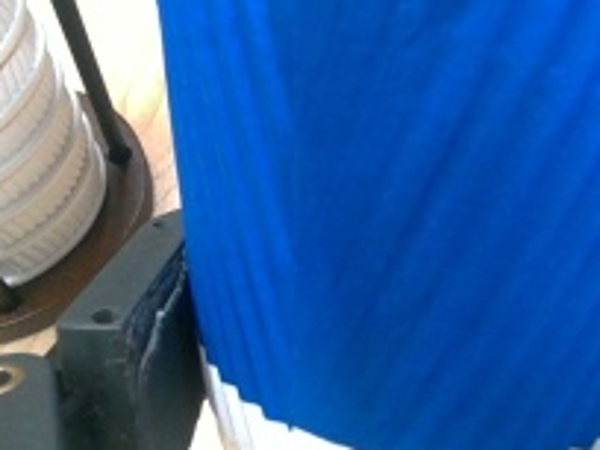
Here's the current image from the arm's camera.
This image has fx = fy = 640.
Need depth of the spot located at (466, 180) from the camera. Answer in a sentence.
The picture puts the spot located at (466, 180) at a depth of 47mm.

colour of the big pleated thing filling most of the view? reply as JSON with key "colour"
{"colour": "blue"}

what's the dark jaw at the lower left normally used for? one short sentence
It's used for gripping and holding objects.

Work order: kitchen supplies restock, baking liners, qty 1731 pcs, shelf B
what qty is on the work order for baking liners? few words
1731 pcs

Tell me how far into the scene the surface at (110, 377) sits, measured from the camera. Answer in a sentence.
The estimated depth of the surface at (110, 377) from the camera is 68mm.

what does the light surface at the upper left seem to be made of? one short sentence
It seems to be made of wood.

